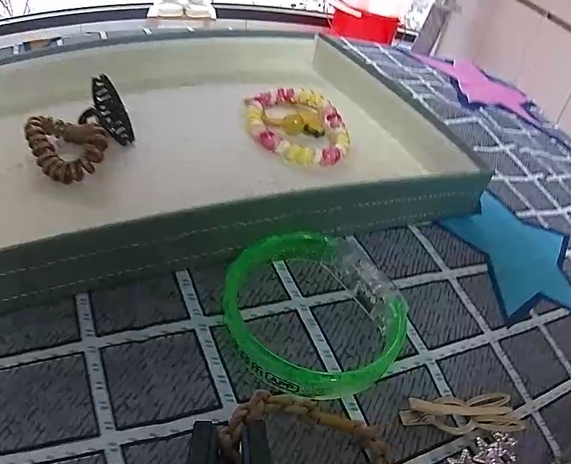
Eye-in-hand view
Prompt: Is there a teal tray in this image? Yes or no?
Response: Yes

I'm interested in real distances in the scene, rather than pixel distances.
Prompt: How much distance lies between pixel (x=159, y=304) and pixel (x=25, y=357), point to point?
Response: Pixel (x=159, y=304) and pixel (x=25, y=357) sit about 0.057 m from each other.

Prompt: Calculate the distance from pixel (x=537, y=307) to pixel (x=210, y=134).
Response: Measured in 3D, the distance from pixel (x=537, y=307) to pixel (x=210, y=134) is 0.214 m.

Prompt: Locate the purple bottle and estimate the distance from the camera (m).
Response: I can't find the purple bottle in this picture.

